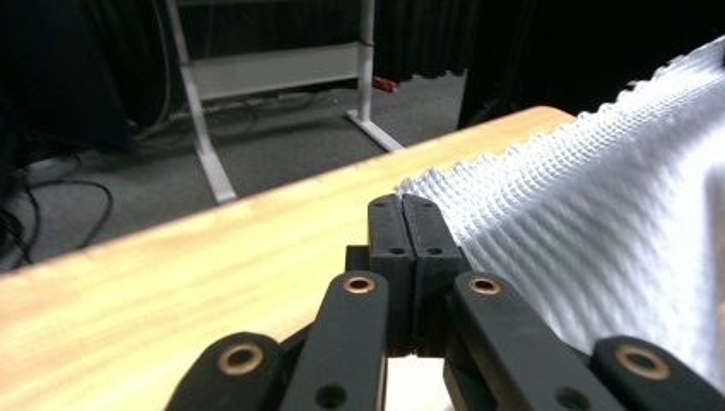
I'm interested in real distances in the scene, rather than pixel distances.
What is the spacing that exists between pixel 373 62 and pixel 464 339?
217.7 centimetres

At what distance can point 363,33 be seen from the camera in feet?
5.05

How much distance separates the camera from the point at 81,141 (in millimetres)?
1317

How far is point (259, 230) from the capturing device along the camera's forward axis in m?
0.33

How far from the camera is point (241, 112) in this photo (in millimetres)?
1844

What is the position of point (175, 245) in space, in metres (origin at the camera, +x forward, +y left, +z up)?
(0.308, 0.156, -0.033)

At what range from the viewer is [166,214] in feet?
4.12

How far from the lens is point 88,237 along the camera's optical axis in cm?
115.8

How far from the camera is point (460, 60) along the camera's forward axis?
2.39 meters

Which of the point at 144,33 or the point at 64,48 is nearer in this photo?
the point at 64,48

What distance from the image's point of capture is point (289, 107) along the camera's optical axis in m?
1.90

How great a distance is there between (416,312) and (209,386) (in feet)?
0.15

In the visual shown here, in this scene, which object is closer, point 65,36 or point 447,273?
point 447,273

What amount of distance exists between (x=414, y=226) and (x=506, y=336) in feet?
0.13

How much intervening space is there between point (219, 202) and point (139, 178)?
385 mm

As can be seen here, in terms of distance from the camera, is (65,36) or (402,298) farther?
(65,36)

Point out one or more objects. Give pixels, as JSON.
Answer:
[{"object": "cloth", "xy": [580, 232]}]

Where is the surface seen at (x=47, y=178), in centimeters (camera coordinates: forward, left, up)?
(136.8, 117.4, 10.0)
